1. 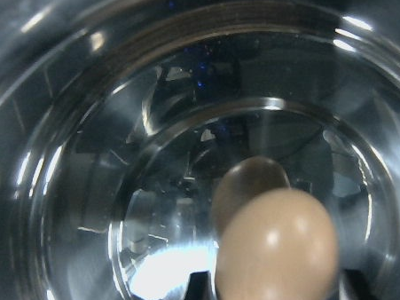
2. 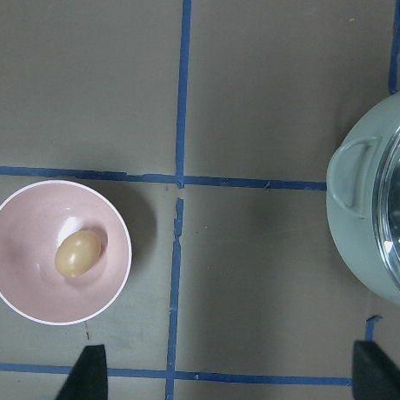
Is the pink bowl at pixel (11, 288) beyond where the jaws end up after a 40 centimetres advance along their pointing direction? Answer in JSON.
{"estimate": false}

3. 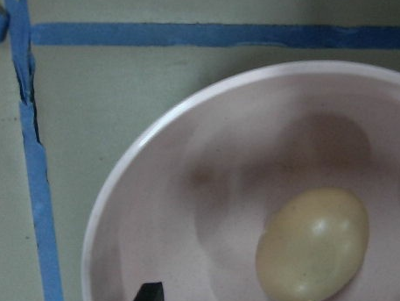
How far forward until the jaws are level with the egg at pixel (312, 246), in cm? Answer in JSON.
{"estimate_cm": 0.7}

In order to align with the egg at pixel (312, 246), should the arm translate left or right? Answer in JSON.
{"estimate": "right"}

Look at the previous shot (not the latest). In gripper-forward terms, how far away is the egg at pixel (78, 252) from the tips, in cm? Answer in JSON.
{"estimate_cm": 28.1}

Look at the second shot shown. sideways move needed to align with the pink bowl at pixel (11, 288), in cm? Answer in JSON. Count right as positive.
{"right_cm": -20.8}

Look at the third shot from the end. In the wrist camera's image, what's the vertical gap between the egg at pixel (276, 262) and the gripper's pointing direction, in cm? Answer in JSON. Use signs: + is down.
{"down_cm": -2.3}

